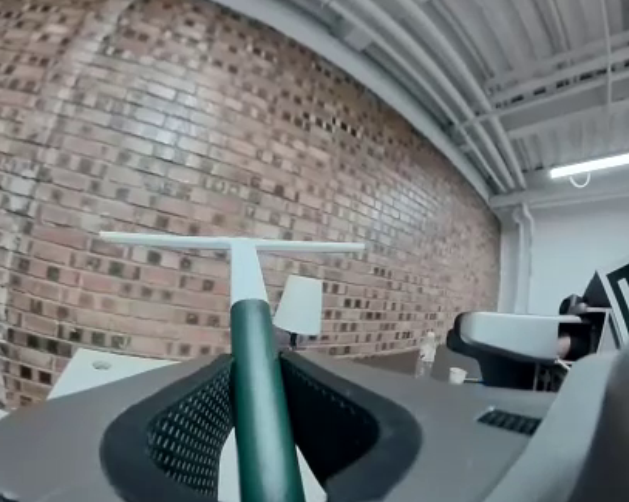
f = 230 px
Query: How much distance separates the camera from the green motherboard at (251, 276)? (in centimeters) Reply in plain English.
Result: This photo doesn't show any green motherboard.
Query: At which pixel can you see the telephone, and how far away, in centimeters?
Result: I'd need a view that shows the telephone, and this one doesn't.
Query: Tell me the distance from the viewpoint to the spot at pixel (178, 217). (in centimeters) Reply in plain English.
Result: From the viewpoint of this photo, the spot at pixel (178, 217) is 68.2 centimetres away.
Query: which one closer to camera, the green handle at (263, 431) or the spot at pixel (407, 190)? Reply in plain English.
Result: Measured from the camera, the closer of the green handle at (263, 431) and the spot at pixel (407, 190) is the green handle at (263, 431).
